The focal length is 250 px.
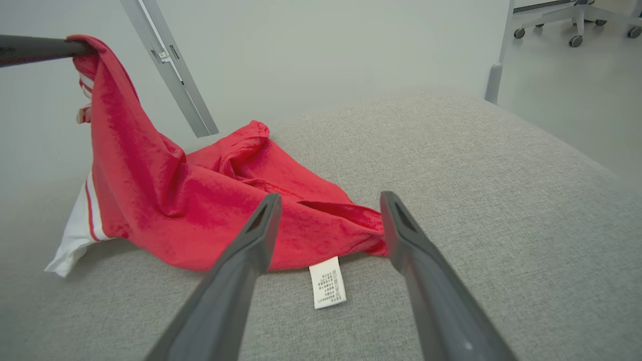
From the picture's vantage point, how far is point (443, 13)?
710 mm

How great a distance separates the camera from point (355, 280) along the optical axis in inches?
7.56

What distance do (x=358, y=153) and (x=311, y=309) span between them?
0.630 feet

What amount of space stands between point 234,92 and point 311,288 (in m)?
0.70

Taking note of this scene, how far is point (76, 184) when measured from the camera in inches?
15.88

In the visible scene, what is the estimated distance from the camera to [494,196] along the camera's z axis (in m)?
0.23

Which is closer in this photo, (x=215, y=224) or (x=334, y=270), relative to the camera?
(x=334, y=270)

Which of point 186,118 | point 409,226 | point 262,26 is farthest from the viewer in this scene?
point 186,118

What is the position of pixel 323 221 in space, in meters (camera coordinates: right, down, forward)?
(0.002, 0.035, 0.204)

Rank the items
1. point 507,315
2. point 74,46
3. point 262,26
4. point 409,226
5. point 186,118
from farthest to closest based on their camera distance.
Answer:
1. point 186,118
2. point 262,26
3. point 74,46
4. point 507,315
5. point 409,226

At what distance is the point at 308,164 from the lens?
1.026 feet

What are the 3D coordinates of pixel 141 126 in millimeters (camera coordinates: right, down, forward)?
(-172, -52, 233)

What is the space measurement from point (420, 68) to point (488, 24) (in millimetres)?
242

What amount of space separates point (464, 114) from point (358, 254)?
282 millimetres

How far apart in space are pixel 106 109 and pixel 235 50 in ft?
1.77

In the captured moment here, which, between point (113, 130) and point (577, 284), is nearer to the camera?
point (577, 284)

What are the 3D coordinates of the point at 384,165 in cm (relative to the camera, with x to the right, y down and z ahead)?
(7.4, -1.7, 28.7)

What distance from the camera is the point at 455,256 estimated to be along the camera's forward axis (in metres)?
0.19

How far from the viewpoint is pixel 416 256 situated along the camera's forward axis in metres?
0.08

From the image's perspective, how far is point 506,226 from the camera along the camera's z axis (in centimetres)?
20.5

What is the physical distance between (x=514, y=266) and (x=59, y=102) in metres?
1.06

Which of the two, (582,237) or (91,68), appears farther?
(91,68)

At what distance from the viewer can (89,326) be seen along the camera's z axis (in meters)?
0.20
